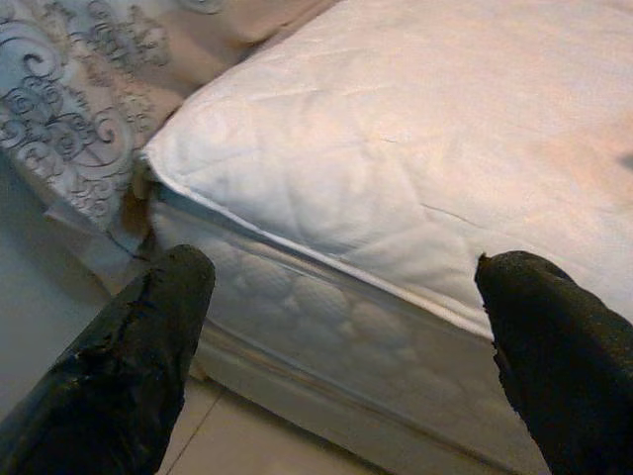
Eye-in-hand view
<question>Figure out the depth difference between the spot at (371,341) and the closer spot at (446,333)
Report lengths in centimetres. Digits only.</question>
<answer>6.5</answer>
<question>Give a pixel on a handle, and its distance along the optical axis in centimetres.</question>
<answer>no handle in this image</answer>
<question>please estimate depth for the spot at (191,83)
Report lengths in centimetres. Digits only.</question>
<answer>53.3</answer>
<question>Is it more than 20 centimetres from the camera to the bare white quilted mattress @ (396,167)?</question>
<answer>yes</answer>
